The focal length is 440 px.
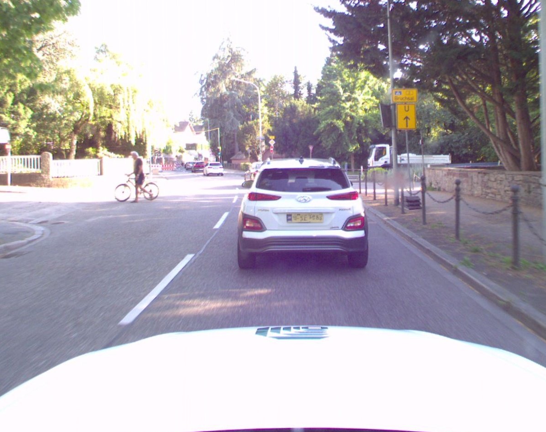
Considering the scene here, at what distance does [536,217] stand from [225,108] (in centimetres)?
7147

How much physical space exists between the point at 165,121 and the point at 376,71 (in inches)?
577

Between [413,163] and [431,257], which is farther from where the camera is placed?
[413,163]

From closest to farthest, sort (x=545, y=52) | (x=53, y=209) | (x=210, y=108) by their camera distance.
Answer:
(x=545, y=52), (x=53, y=209), (x=210, y=108)

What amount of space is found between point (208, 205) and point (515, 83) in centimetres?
997

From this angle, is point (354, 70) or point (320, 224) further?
point (354, 70)

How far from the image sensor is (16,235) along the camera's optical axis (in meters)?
9.88

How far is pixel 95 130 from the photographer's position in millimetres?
30775

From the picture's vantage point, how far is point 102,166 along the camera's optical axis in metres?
23.5

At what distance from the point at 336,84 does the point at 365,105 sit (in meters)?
4.66

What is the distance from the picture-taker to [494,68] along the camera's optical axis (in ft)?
44.3

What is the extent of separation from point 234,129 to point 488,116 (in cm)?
5871

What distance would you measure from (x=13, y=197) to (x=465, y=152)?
122 ft

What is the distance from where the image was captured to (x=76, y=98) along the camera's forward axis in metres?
26.1

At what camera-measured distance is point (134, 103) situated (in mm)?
26014

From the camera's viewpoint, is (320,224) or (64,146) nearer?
(320,224)

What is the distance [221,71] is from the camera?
76169 mm

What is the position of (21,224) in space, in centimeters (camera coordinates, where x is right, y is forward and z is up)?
(-667, 1218, -17)

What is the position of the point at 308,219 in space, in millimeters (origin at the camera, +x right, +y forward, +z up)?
(447, 5600, -29)

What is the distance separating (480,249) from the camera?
6809 mm

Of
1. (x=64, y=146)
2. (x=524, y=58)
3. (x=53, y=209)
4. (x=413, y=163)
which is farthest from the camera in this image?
(x=413, y=163)

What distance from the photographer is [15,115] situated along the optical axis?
21506 mm

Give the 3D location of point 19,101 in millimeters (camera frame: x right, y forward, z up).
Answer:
(-12234, 21374, 5537)
